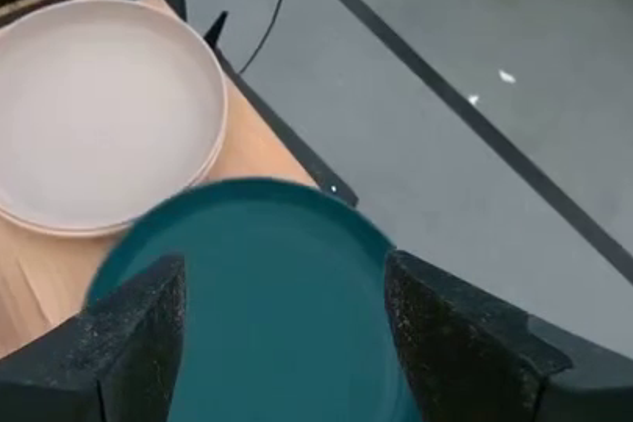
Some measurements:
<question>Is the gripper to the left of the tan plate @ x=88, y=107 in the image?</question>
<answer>No</answer>
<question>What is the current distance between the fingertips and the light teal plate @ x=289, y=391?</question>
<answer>Roughly 20.3 centimeters.</answer>
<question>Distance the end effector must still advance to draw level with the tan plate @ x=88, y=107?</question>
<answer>Estimated 28.8 centimeters.</answer>
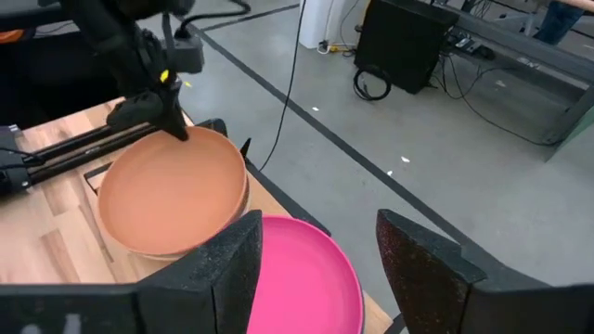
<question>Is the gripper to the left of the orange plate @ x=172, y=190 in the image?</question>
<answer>No</answer>
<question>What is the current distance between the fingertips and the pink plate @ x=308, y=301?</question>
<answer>Roughly 27.4 centimeters.</answer>
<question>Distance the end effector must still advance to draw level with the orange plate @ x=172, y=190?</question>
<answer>Estimated 30.1 centimeters.</answer>
